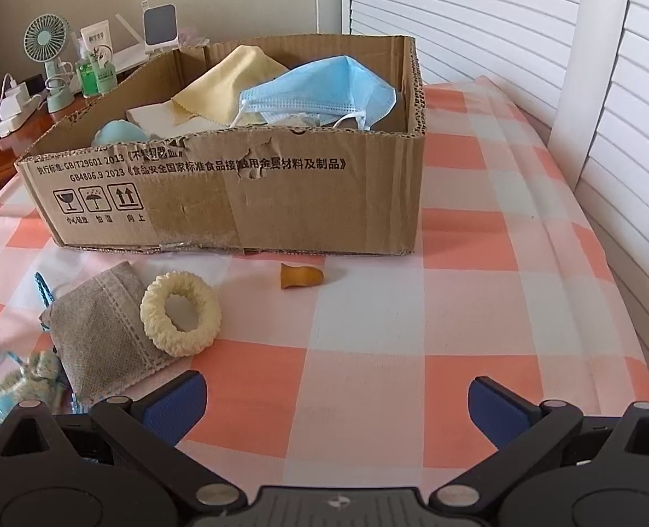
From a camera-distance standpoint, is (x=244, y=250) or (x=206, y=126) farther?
(x=206, y=126)

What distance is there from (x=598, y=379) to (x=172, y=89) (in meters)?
0.45

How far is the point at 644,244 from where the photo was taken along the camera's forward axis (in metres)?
0.26

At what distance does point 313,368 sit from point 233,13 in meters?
0.96

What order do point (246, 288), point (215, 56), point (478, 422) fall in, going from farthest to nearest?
point (215, 56) → point (246, 288) → point (478, 422)

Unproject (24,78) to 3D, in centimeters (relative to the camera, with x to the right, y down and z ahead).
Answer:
(-75.0, -46.9, 73.1)

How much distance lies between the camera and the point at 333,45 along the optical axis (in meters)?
0.37

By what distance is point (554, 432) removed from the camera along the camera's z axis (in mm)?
70

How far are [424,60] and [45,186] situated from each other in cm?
59.9

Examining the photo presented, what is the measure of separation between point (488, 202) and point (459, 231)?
1.68 inches

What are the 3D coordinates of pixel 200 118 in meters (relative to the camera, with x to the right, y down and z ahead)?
(-0.107, -0.125, 0.325)

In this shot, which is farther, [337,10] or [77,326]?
[337,10]

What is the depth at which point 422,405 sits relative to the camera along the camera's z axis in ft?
0.54

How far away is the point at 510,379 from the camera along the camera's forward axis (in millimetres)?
167

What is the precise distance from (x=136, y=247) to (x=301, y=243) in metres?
0.11

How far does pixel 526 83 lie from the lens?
400 mm

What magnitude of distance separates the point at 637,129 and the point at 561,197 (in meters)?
0.09

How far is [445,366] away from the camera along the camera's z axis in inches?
6.98

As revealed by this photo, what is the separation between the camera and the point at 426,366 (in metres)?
0.18

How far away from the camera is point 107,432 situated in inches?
2.83

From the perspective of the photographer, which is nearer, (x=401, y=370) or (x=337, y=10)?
(x=401, y=370)

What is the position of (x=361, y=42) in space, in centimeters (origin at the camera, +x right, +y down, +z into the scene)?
(3.4, -21.9, 36.1)

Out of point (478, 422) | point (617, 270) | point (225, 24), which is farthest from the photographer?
point (225, 24)
